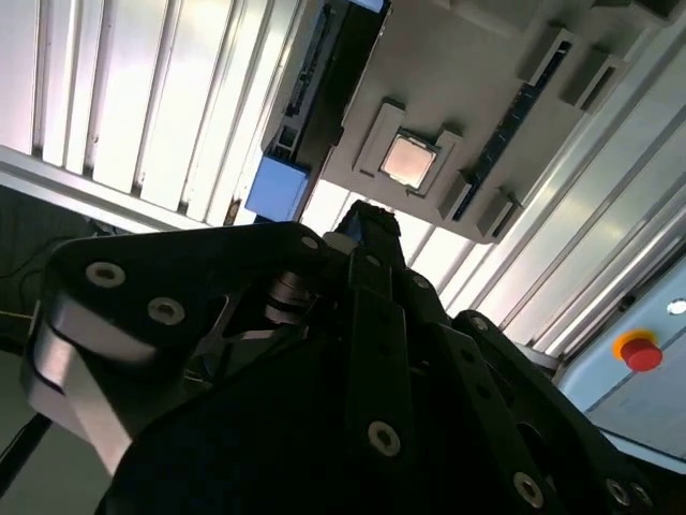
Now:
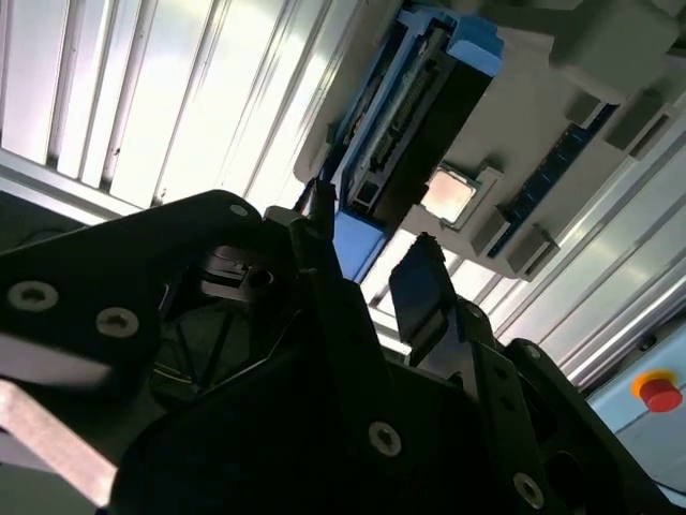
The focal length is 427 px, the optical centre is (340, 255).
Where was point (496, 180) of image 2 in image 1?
[455, 144]
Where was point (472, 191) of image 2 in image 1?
[432, 156]
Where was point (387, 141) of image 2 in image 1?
[299, 86]
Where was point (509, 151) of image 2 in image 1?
[466, 115]
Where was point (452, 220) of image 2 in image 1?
[416, 186]
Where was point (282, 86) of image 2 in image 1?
[243, 65]
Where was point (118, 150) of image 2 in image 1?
[97, 138]
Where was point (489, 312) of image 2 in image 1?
[467, 280]
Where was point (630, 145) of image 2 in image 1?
[580, 99]
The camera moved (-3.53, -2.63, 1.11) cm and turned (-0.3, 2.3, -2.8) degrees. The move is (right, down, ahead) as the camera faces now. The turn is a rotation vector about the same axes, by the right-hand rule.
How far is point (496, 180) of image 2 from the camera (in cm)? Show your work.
Same point in image 1: (455, 144)
Lens distortion: small
Corrected for the turn = (455, 144) rotated by (0.3, -2.3, 2.8) degrees = (442, 148)
Disparity in x = 442 - 496 = -54 px
Pixels from centre = 442 - 340 = 102 px
Depth = (focal length * move right - pixels from centre * move ahead) / disparity = (427 * (-3.53) - 102 * 1.11) / (-54) = (-1507.31 - 113.22) / (-54) = -1620.53 / (-54) = 30.0 cm
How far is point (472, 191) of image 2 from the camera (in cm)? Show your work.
Same point in image 1: (432, 156)
Lens distortion: small
Corrected for the turn = (432, 156) rotated by (0.3, -2.3, 2.8) degrees = (419, 159)
Disparity in x = 419 - 472 = -53 px
Pixels from centre = 419 - 340 = 79 px
Depth = (focal length * move right - pixels from centre * move ahead) / disparity = (427 * (-3.53) - 79 * 1.11) / (-53) = (-1507.31 - 87.69) / (-53) = -1595 / (-53) = 30.1 cm
